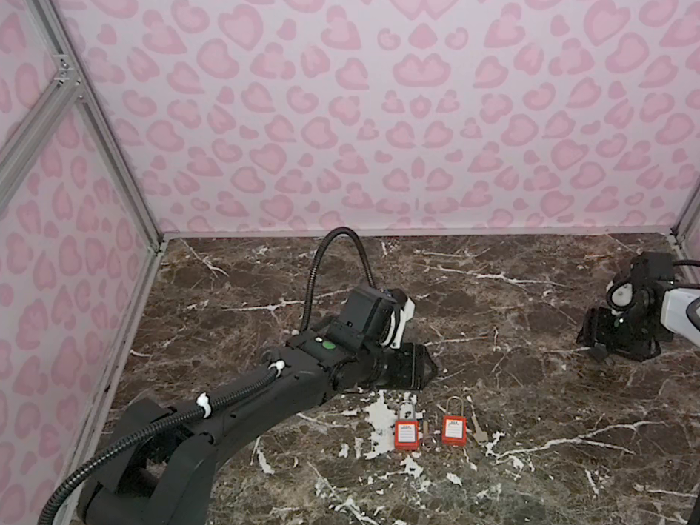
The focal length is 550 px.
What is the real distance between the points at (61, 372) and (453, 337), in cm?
69.2
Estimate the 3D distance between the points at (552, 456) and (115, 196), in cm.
96.9
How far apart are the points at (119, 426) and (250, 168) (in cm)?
75.2
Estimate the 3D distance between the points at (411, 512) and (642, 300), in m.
0.47
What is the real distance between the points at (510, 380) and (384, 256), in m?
0.38
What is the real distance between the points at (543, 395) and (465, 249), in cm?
36.9
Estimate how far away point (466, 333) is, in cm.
106.1
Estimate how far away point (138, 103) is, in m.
1.02
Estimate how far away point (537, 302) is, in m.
1.11
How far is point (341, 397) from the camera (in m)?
0.97
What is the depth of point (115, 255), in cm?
113.0
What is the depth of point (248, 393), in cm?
54.1
